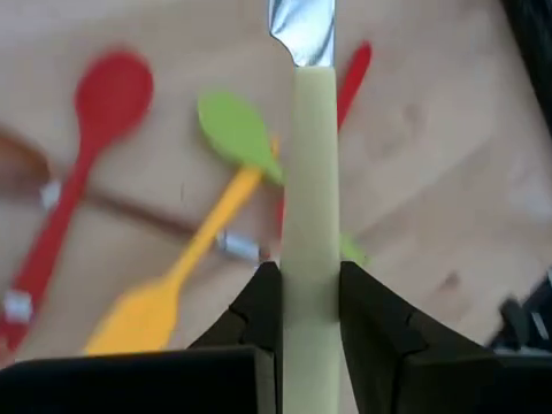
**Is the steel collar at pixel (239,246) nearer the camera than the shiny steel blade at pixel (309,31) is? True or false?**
False.

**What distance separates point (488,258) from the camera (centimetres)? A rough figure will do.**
The depth is 40 centimetres.

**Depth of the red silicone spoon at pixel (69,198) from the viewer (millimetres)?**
222 millimetres from the camera.

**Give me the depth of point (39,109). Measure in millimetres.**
228 millimetres.

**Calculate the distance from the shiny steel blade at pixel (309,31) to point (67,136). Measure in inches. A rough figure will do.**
I get 7 inches.

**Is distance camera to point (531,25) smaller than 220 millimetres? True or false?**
False.

